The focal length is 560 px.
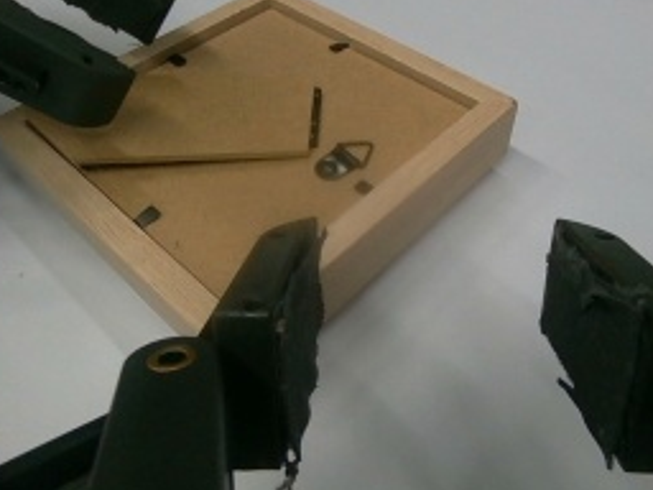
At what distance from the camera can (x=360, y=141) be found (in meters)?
0.17

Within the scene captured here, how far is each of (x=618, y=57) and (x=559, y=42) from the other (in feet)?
0.09

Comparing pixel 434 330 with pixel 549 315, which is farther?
pixel 434 330

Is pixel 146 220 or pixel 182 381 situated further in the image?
pixel 146 220

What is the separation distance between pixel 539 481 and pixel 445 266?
67mm

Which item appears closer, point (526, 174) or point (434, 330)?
point (434, 330)

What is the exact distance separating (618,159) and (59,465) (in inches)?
7.68

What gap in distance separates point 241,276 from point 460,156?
0.10 metres

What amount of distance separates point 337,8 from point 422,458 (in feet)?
0.71

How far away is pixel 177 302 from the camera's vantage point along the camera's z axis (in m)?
0.13

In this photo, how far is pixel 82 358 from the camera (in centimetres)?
16.2

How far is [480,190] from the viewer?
18.9 centimetres

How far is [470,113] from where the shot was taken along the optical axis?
166 millimetres

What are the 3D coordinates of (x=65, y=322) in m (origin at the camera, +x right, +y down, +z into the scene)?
(-0.076, 0.023, 0.169)

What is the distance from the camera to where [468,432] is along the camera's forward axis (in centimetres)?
13.8

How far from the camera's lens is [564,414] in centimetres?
13.9

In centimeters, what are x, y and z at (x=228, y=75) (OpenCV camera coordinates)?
(-3.3, -5.8, 19.4)

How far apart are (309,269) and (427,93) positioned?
0.11 meters

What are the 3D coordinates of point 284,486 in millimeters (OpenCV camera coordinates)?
(-9, 56, 130)

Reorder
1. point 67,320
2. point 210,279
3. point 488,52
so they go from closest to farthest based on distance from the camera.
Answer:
point 210,279
point 67,320
point 488,52

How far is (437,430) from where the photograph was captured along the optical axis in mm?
140

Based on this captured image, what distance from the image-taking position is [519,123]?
20.9cm

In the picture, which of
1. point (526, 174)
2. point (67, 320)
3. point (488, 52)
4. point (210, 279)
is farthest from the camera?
point (488, 52)
